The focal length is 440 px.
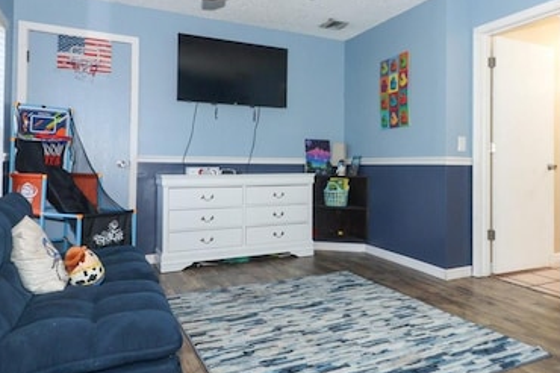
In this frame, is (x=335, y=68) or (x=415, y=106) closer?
(x=415, y=106)

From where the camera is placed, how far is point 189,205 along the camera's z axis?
4275mm

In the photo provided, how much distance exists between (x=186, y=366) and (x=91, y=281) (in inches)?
24.0

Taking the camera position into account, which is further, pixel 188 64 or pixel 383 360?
pixel 188 64

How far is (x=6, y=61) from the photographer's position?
12.8ft

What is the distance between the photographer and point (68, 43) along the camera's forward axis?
14.1 ft

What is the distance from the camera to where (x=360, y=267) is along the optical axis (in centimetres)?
418

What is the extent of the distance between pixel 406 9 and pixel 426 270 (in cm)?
251

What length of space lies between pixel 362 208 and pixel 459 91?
5.72ft

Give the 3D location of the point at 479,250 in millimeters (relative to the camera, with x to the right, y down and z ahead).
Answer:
(1746, 562, 3708)

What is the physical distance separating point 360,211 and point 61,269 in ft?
10.8

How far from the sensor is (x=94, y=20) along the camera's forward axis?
434 centimetres

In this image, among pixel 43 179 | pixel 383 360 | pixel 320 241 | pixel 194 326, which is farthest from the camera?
pixel 320 241

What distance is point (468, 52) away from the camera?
3654 millimetres

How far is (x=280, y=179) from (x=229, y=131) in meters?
0.81

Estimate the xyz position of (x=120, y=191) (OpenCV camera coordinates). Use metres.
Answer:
(-1.46, 0.03, 4.50)

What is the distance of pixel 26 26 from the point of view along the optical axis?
13.6 feet

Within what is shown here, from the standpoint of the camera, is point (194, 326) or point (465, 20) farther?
point (465, 20)

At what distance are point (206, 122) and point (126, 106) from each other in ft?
2.48

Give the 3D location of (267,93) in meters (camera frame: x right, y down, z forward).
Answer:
(-0.12, -1.03, 4.85)

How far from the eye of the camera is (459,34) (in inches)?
143

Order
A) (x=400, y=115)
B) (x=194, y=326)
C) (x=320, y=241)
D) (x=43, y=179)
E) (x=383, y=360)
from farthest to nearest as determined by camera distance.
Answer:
(x=320, y=241), (x=400, y=115), (x=43, y=179), (x=194, y=326), (x=383, y=360)

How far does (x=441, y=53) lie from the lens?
364cm
